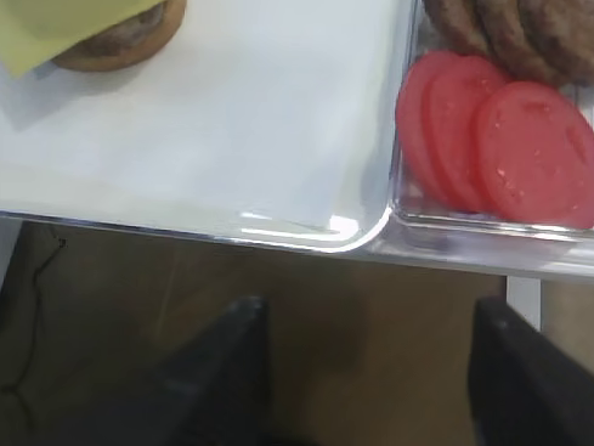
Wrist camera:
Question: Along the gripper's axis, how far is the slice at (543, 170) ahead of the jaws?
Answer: 173 mm from the fingertips.

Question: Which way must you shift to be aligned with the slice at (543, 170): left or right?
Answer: Right.

